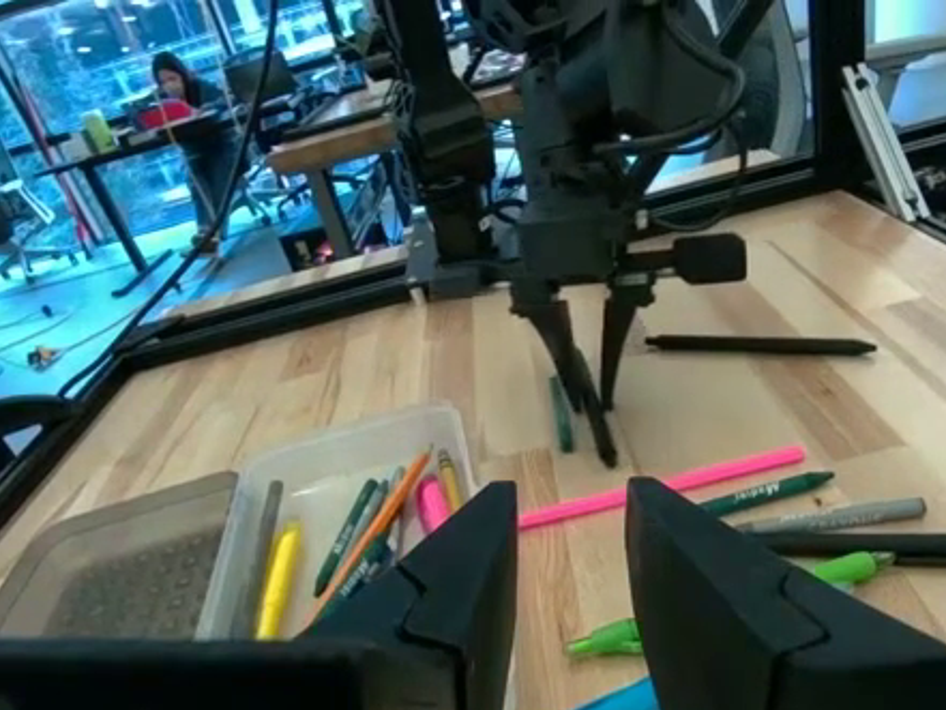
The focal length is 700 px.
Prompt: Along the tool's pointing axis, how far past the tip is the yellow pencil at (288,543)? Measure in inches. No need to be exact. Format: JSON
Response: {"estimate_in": 9}

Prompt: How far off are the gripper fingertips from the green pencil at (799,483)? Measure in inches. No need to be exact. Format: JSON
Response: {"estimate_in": 10}

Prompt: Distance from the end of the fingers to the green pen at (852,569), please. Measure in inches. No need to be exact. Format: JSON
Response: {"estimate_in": 9}

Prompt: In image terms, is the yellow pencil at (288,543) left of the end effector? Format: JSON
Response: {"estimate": true}

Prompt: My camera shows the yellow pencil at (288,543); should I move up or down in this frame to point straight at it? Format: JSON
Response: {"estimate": "down"}

